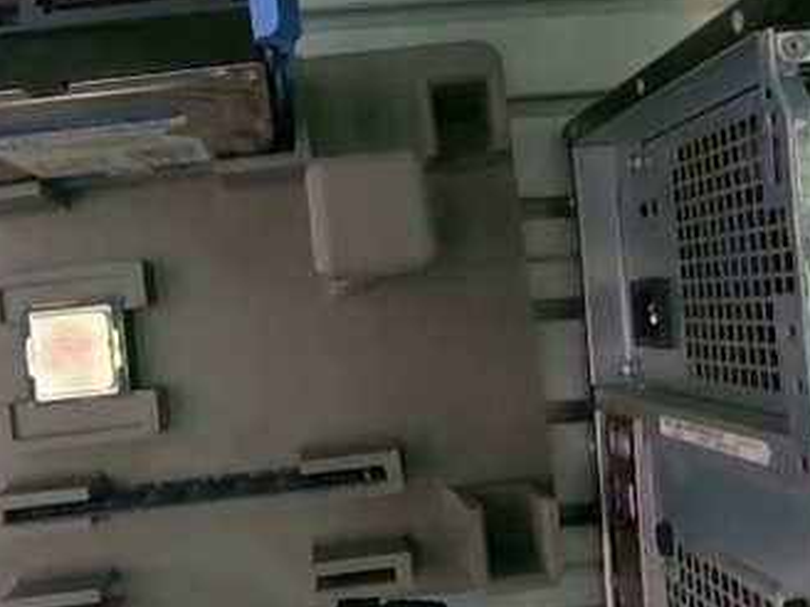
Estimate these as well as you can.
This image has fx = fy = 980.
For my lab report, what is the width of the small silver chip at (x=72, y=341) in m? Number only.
0.036
